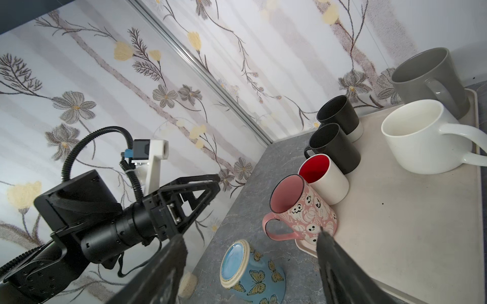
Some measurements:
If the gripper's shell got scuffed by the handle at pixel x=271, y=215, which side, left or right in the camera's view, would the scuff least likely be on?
Left.
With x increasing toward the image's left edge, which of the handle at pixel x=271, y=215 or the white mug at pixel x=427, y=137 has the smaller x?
The white mug.
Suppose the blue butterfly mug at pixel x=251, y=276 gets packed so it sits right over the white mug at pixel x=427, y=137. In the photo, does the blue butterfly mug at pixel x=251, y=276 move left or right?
Right.
